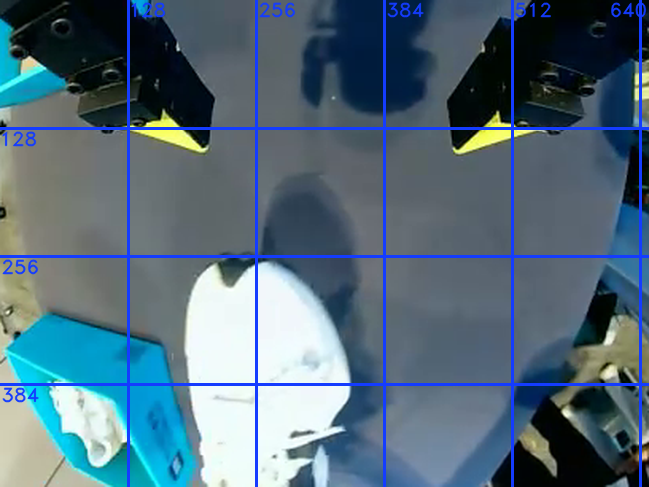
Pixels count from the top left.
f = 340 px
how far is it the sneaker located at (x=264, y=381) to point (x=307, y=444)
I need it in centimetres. 7.0
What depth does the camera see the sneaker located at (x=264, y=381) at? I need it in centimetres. 17.7
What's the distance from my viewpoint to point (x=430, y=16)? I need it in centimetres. 29.2
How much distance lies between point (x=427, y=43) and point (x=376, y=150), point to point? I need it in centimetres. 13.6
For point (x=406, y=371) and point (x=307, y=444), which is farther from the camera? point (x=406, y=371)
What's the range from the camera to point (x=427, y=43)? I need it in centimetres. 30.3
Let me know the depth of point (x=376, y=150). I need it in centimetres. 35.0
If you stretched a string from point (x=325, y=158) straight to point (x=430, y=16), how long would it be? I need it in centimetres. 20.4
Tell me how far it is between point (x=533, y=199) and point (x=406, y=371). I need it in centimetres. 28.8
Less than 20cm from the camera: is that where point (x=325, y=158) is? No
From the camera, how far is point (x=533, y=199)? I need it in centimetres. 34.3
